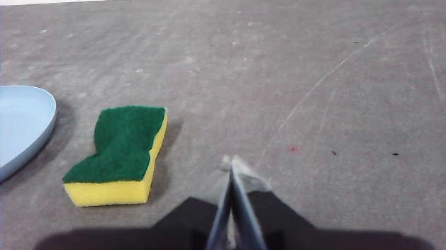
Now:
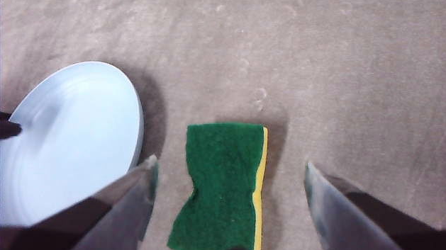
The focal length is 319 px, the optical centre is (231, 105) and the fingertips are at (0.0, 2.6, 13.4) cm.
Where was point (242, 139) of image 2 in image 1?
[147, 114]
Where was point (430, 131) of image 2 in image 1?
[275, 122]
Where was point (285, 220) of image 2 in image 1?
[172, 176]
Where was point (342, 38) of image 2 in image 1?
[224, 85]
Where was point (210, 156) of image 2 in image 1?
[118, 122]
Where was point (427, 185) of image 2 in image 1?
[273, 147]
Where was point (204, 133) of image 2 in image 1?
[116, 111]
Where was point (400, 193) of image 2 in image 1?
[257, 152]
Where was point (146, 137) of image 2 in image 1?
[52, 138]
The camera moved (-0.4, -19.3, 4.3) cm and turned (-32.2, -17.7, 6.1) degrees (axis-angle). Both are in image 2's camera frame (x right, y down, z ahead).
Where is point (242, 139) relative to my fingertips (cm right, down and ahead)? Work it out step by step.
Match in image 1: (147, 114)
Lens distortion: small
Without the rotation = (147, 114) rotated by (32.2, 17.7, -6.1) degrees = (236, -76)
Disparity in y = -76 - 139 = -215 px
Pixels from centre = -76 - 105 = -181 px
Depth = (focal length * move down - pixels from centre * move ahead) / disparity = (319 * (-19.3) - (-181) * 4.3) / (-215) = (-6156.7 - (-778.3)) / (-215) = -5378.4 / (-215) = 25.0 cm
Right of the camera = (x - centre x) * depth / focal length = (242 - 231) * 25.0 / 319 = 0.9 cm
Down from the camera = (y - centre y) * depth / focal length = (139 - 105) * 25.0 / 319 = 2.7 cm
From the fingertips = (right, down, depth) - fingertips = (0.9, 2.7, 25.0) - (0.0, 2.6, 13.4) = (0.9, 0.1, 11.6) cm
Between the fingers? no
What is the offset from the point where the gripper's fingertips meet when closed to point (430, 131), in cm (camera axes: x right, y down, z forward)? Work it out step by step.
Match in image 1: (275, 122)
Lens distortion: small
Without the rotation = (275, 122) rotated by (32.2, 17.7, -6.1) degrees = (393, -97)
Disparity in y = -97 - 131 = -228 px
Pixels from centre = -97 - 105 = -202 px
Depth = (focal length * move down - pixels from centre * move ahead) / disparity = (319 * (-19.3) - (-202) * 4.3) / (-228) = (-6156.7 - (-868.6)) / (-228) = -5288.1 / (-228) = 23.2 cm
Right of the camera = (x - centre x) * depth / focal length = (430 - 231) * 23.2 / 319 = 14.5 cm
Down from the camera = (y - centre y) * depth / focal length = (131 - 105) * 23.2 / 319 = 1.9 cm
From the fingertips = (right, down, depth) - fingertips = (14.5, 1.9, 23.2) - (0.0, 2.6, 13.4) = (14.5, -0.7, 9.8) cm
Between the fingers? no
